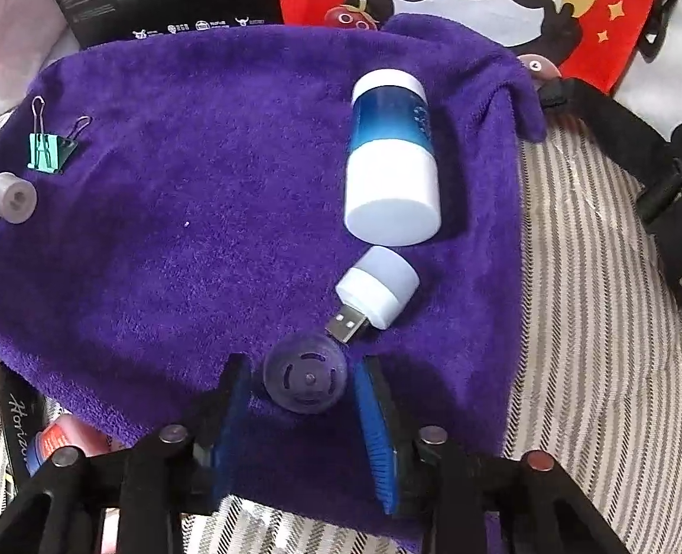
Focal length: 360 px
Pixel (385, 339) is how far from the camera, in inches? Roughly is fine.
It's roughly 5 inches from the lens.

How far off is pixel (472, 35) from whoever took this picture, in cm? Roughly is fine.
Pixel (472, 35) sits about 14 centimetres away.

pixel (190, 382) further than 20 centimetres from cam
No.

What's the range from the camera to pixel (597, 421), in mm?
119 millimetres from the camera.

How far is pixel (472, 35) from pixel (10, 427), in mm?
293 millimetres or so.

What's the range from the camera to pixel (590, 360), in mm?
The depth is 130 millimetres.

